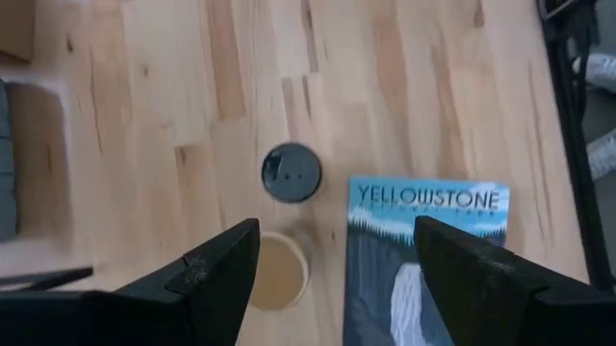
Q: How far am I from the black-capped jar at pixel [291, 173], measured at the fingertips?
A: 11.9 centimetres.
